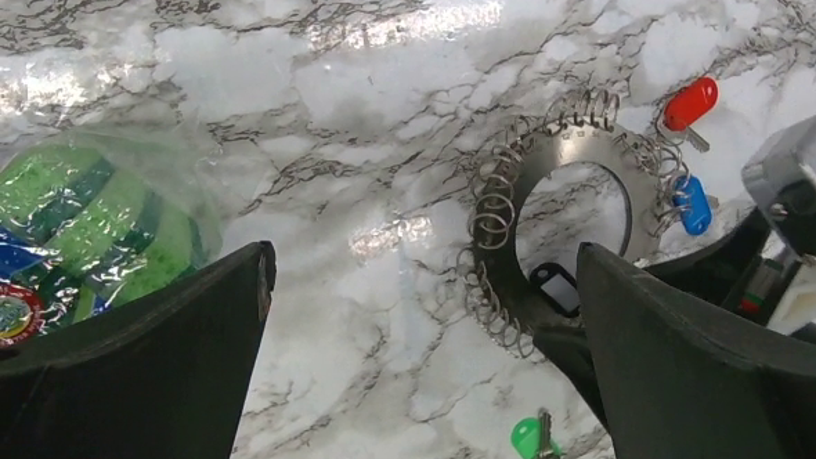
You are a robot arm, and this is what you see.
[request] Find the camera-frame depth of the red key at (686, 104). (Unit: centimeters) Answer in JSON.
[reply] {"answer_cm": 34.6}
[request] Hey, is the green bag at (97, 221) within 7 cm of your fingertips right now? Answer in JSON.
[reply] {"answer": false}
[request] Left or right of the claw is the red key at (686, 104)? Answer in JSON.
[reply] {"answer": "right"}
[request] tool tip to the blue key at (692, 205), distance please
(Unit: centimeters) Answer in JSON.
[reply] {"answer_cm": 27.8}
